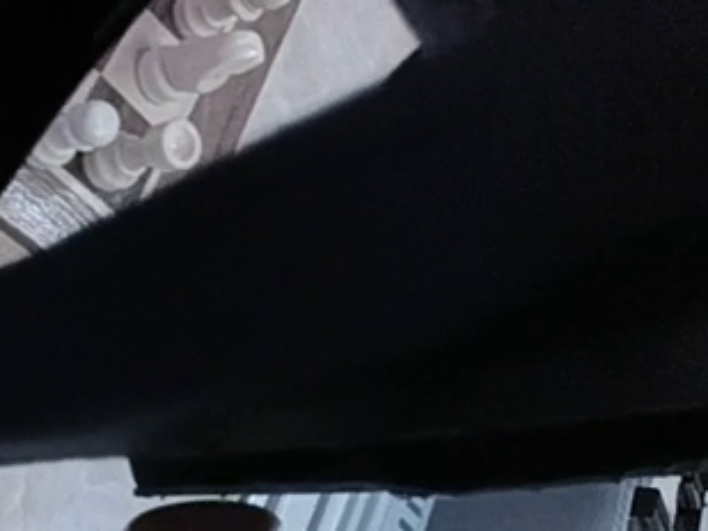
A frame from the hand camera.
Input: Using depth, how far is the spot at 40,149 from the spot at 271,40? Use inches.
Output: 4.5
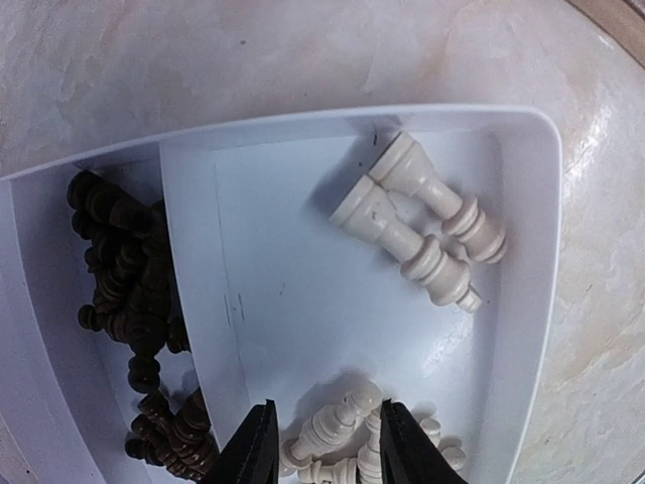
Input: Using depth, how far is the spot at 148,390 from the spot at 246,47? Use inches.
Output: 4.8
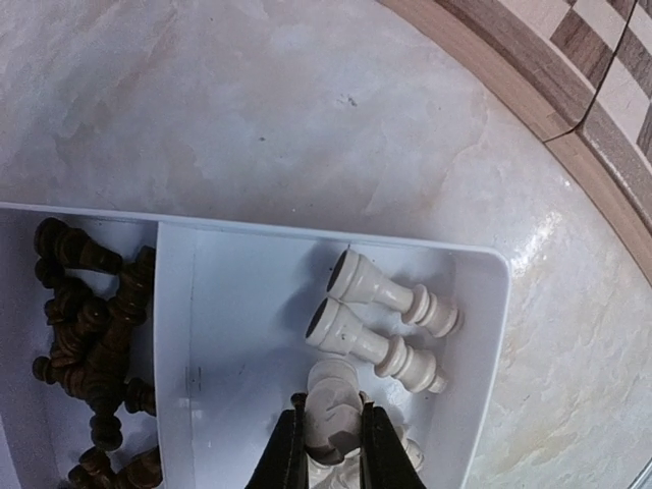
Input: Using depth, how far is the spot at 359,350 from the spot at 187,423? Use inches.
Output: 2.9
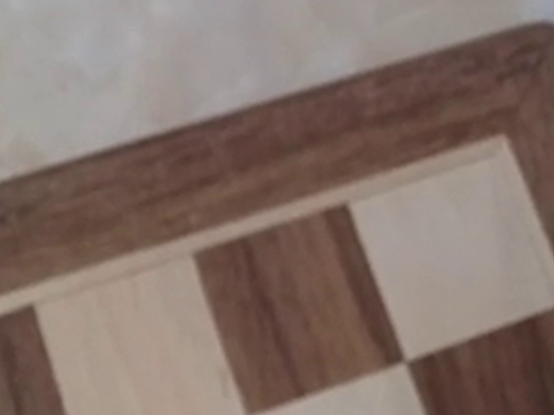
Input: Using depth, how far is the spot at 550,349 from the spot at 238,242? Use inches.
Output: 2.3
